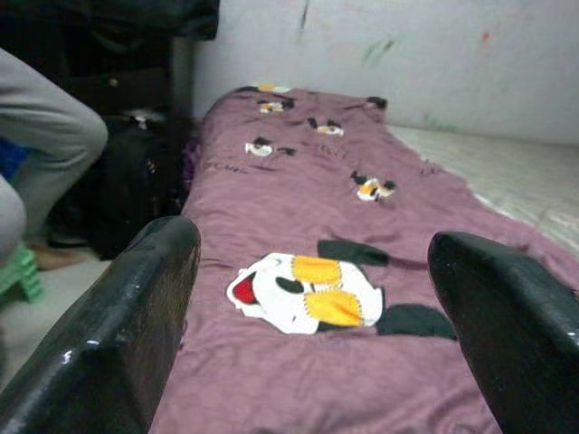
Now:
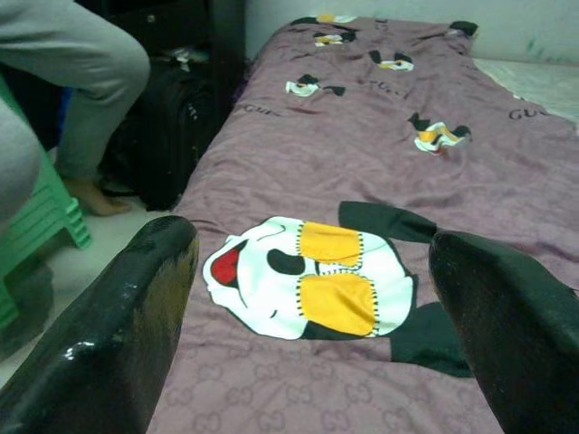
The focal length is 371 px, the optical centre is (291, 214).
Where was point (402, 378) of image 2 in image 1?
[390, 348]
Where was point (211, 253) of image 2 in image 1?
[229, 282]
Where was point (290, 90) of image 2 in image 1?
[250, 151]
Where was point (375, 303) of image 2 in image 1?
[359, 306]
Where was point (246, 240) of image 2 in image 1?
[255, 272]
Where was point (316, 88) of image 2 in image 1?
[270, 149]
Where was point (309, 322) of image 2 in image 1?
[320, 321]
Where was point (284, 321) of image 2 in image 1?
[302, 322]
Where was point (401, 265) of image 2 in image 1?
[370, 282]
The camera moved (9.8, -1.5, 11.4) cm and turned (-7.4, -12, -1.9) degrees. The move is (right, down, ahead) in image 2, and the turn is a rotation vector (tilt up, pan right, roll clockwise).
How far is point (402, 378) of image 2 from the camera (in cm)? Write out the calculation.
Match in image 1: (390, 348)
Lens distortion: small
Without the rotation = (390, 348) rotated by (7.4, 12, 1.9) degrees = (470, 309)
Shift in y = 309 - 378 = -69 px
Pixels from centre = 309 - 214 = 95 px
Depth = (focal length * move down - pixels from centre * move ahead) / shift = (371 * (-1.5) - 95 * 11.4) / (-69) = (-556.5 - 1083) / (-69) = -1639.5 / (-69) = 23.8 cm
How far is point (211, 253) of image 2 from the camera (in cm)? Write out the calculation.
Match in image 1: (229, 282)
Lens distortion: small
Without the rotation = (229, 282) rotated by (7.4, 12, 1.9) degrees = (306, 232)
Shift in x = 306 - 211 = 95 px
Pixels from centre = 306 - 291 = 15 px
Depth = (focal length * move right - pixels from centre * move ahead) / shift = (371 * 9.8 - 15 * 11.4) / 95 = (3635.8 - 171) / 95 = 3464.8 / 95 = 36.5 cm
